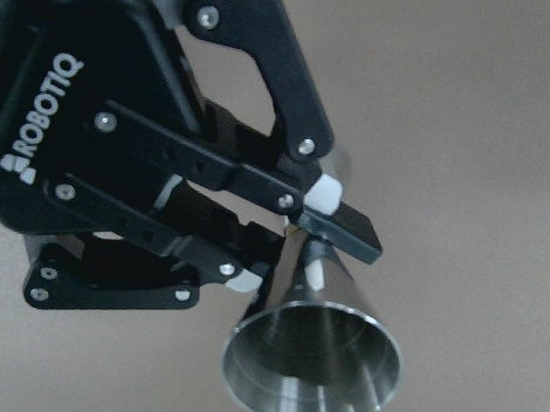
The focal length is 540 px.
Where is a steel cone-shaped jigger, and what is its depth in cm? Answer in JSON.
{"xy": [310, 356], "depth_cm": 16.8}
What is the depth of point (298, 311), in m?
0.17
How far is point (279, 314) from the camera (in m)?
0.17
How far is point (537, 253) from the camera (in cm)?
35.2
